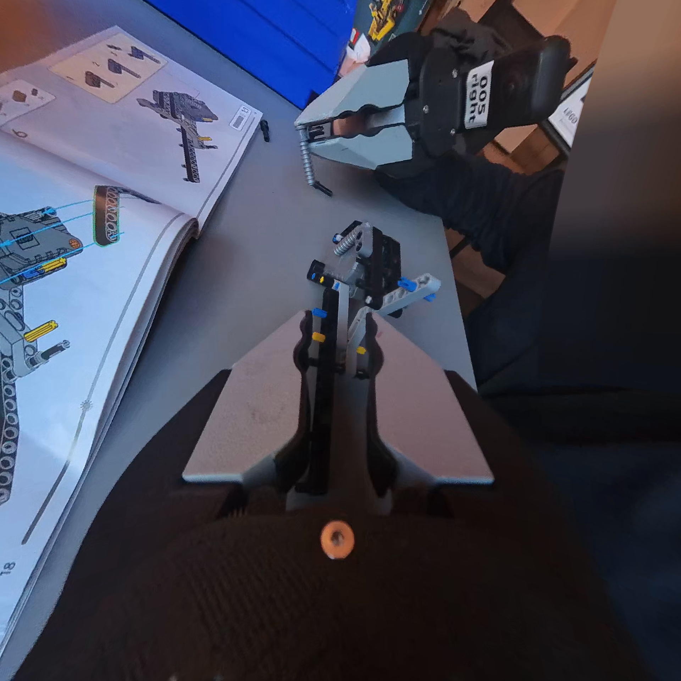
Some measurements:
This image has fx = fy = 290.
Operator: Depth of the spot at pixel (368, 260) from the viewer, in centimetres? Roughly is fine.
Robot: 17 cm.
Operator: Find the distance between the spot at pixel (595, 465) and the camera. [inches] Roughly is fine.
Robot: 8 in.
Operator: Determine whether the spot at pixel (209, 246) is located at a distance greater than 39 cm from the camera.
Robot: No.
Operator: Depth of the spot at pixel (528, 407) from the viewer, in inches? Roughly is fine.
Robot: 10 in.
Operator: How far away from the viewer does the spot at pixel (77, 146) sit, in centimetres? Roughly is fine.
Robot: 17 cm.
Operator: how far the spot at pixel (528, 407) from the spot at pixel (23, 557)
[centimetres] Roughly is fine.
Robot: 33 cm.
